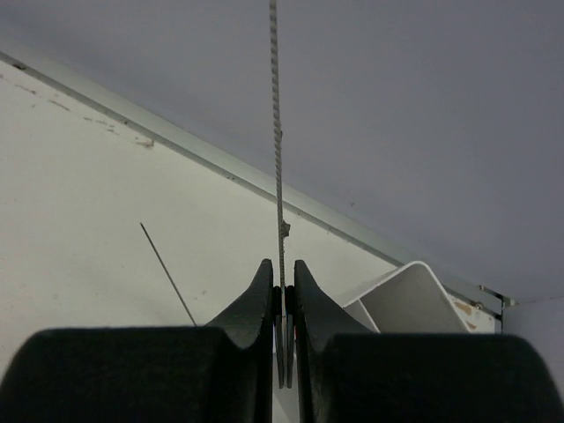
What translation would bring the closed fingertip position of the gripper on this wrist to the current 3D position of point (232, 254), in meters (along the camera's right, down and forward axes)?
(-0.053, 0.018, 0.182)

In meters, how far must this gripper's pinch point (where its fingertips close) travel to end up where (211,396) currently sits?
0.116

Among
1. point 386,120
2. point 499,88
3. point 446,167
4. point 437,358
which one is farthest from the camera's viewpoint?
point 446,167

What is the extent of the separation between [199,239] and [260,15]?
194 mm

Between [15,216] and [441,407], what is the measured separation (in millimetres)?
341

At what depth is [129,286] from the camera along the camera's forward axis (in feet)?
0.943

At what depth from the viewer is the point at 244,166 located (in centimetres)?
38.1

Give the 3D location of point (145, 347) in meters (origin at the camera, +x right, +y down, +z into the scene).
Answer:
(-0.014, 0.012, 0.033)

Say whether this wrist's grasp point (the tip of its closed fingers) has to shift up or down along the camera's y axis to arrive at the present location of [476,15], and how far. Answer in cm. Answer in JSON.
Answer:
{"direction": "up", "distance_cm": 13.7}

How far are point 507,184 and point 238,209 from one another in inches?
9.78

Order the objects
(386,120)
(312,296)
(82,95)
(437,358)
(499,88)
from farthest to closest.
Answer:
(82,95)
(386,120)
(499,88)
(312,296)
(437,358)

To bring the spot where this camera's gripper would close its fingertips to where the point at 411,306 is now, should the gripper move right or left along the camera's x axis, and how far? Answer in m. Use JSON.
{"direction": "right", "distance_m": 0.091}

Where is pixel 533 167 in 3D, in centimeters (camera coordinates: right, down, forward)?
(19.8, -4.0, 27.7)

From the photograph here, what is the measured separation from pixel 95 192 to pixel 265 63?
0.187m

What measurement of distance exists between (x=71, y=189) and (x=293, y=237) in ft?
0.685

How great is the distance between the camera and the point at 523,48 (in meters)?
0.209

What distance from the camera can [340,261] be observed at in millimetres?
372

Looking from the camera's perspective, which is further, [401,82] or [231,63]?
[231,63]

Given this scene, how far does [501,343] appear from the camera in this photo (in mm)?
33

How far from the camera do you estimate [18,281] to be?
261 millimetres

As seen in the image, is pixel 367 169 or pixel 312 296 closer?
pixel 312 296

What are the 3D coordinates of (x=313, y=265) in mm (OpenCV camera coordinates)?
(25, 50, 358)

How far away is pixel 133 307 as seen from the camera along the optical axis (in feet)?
0.928

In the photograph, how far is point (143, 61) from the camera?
31.8 cm

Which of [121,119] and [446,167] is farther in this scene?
[121,119]

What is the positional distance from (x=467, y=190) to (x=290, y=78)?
19.2cm

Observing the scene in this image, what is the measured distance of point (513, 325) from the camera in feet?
1.456
